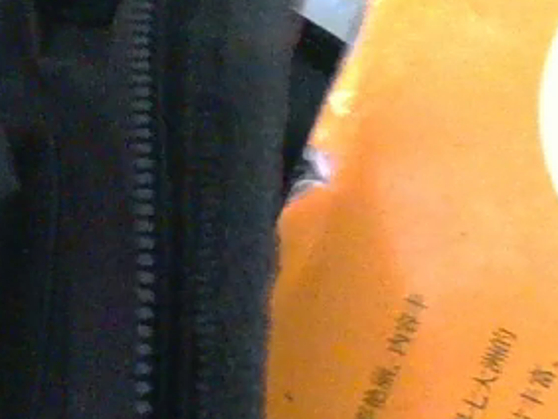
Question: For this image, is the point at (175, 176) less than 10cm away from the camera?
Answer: yes

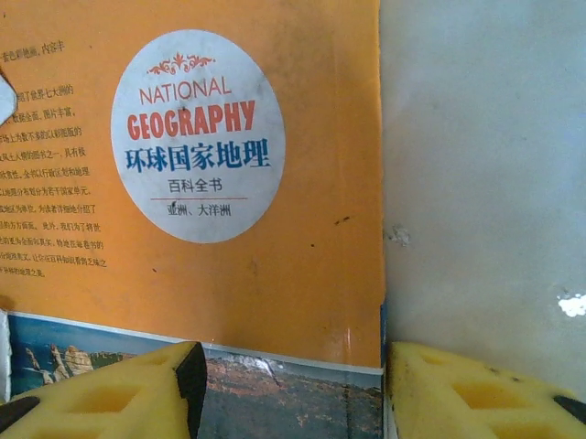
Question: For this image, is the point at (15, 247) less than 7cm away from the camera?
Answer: no

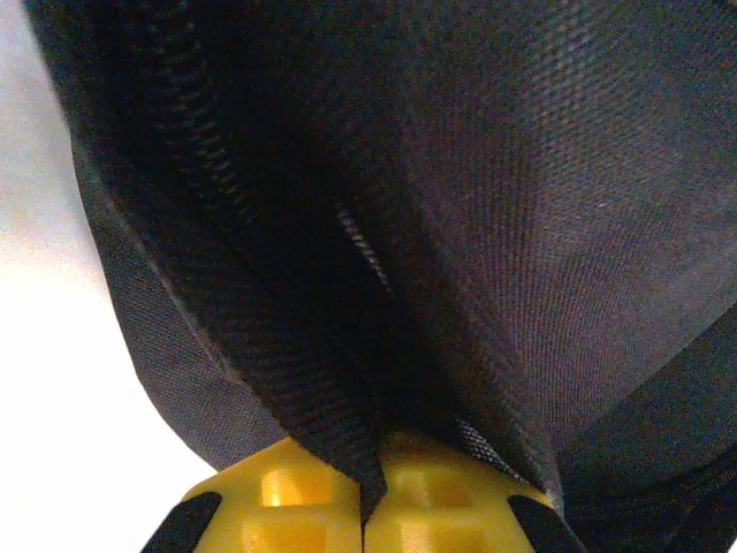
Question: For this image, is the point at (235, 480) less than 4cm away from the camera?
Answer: no

